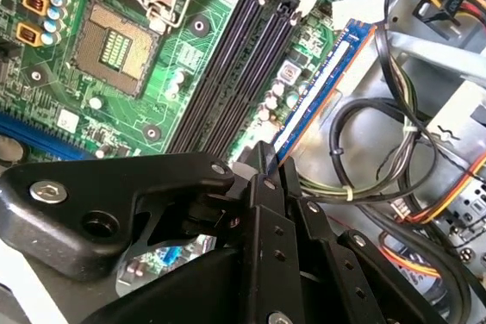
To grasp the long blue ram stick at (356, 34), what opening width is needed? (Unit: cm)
1.1 centimeters.
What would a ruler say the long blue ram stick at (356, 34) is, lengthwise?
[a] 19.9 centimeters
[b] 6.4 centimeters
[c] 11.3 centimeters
[b] 6.4 centimeters
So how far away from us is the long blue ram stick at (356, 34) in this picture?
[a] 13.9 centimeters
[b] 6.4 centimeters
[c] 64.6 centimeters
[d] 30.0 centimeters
[a] 13.9 centimeters
